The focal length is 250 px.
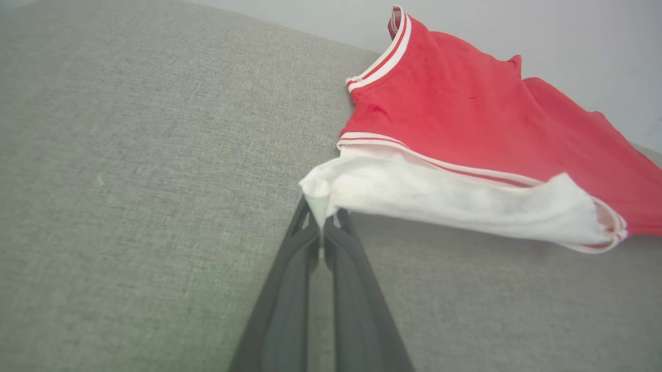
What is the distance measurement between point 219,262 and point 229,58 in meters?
0.178

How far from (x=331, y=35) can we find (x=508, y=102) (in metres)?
0.324

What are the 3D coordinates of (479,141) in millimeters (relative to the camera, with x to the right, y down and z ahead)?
(128, -30, 213)

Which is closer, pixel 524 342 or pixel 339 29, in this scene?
pixel 524 342

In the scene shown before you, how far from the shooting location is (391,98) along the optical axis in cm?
21.8

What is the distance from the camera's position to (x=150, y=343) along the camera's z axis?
94 mm

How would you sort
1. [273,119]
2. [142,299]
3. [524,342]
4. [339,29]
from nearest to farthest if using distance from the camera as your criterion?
[142,299] → [524,342] → [273,119] → [339,29]

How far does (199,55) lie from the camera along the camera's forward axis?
211mm

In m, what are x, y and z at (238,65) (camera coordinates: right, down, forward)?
(-0.076, -0.094, 0.213)

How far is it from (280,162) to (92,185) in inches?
3.77

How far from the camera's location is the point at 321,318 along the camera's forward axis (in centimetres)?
11.2

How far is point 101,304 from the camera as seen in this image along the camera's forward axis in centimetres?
9.7

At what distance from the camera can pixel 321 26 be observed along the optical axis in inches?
17.79

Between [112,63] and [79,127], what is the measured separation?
0.230ft

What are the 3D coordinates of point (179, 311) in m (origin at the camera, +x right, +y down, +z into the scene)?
(-0.061, 0.055, 0.102)

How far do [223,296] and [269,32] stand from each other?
0.876 feet

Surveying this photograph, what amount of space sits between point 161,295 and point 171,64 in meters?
0.173

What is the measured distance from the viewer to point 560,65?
470mm

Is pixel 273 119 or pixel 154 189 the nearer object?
pixel 154 189

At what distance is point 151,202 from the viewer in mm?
125

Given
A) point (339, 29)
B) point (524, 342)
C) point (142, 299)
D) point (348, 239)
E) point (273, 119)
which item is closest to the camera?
point (348, 239)

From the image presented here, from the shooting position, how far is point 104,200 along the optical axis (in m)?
0.121

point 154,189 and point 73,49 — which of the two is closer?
point 154,189
